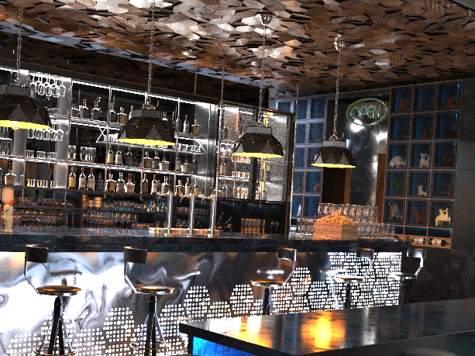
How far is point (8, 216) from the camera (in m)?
5.55
